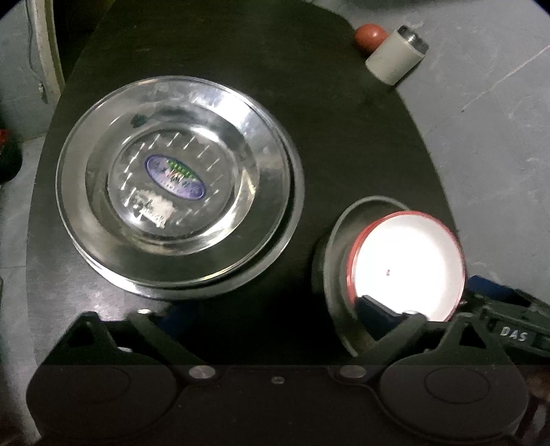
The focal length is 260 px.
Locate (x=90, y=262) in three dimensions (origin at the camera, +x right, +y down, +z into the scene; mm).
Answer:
(-103, 15, 113)

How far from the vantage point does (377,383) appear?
2.05 inches

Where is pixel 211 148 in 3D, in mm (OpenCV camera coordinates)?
(-51, -66, 182)

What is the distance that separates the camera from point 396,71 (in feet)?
1.10

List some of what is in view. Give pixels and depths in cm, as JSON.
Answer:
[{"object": "small red ball", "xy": [370, 35], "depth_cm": 32.9}, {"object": "red-rimmed white bowl", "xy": [408, 264], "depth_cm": 16.7}, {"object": "black table", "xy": [343, 137], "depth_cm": 26.4}, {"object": "steel bowl", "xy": [331, 274], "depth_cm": 15.3}]

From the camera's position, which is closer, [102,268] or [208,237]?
[102,268]

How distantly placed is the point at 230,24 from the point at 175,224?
0.30 m

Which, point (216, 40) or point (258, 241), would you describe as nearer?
point (258, 241)

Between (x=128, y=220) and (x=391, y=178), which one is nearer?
(x=128, y=220)

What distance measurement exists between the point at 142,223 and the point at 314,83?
257 millimetres

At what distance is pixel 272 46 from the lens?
0.27 m

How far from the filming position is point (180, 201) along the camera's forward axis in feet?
0.54

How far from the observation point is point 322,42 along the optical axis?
13.08 inches

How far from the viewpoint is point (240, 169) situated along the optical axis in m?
0.18

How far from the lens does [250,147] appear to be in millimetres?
183

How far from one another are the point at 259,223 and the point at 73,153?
13.4 cm

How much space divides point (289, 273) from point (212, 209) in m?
0.07

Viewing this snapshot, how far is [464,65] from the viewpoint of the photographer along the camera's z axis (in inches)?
9.67
